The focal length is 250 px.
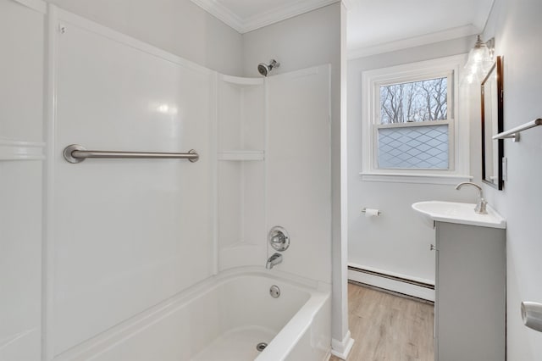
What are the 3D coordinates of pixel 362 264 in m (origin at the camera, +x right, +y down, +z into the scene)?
(0.99, 0.92, 2.75)

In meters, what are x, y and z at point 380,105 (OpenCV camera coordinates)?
(1.16, -0.79, 2.68)

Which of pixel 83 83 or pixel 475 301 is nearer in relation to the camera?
pixel 83 83

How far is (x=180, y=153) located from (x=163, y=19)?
0.78 m

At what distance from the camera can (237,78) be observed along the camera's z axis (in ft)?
6.13

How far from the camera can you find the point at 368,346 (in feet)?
5.92

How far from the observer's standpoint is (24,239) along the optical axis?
95 centimetres

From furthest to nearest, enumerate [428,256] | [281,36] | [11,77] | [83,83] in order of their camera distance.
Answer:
[428,256] → [281,36] → [83,83] → [11,77]

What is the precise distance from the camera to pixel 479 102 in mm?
2115

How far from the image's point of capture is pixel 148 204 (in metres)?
1.38

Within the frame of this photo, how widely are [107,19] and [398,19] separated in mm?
2097

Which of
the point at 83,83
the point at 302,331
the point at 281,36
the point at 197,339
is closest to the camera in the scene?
the point at 83,83

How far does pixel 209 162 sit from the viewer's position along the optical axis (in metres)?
1.75

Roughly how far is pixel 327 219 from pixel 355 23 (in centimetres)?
169

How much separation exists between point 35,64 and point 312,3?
62.9 inches

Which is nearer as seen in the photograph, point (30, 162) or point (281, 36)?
point (30, 162)

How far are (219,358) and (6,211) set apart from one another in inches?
53.0

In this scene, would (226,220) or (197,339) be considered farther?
(226,220)

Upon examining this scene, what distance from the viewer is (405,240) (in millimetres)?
2512

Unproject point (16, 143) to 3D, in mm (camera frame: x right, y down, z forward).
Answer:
(-927, -134, 920)

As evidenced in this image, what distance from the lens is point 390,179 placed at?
8.42 ft

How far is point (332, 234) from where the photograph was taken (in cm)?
170

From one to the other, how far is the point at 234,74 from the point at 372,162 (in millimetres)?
1678
